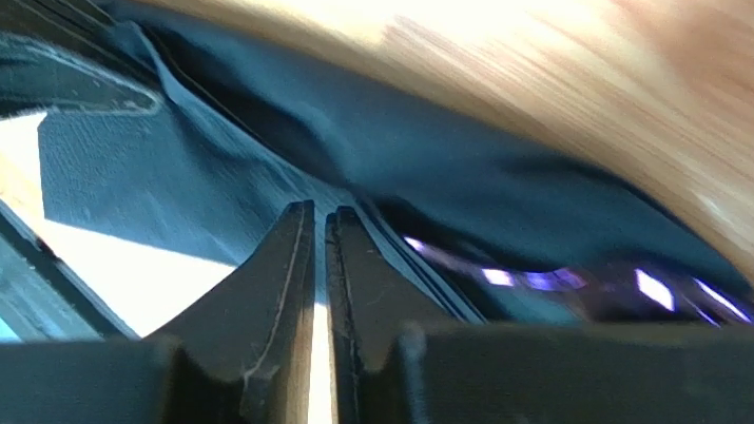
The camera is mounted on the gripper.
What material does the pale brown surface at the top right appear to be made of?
It appears to be made of wood.

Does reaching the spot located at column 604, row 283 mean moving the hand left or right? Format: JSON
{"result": "right"}

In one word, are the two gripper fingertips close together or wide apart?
Close

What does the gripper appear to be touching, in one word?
Fabric

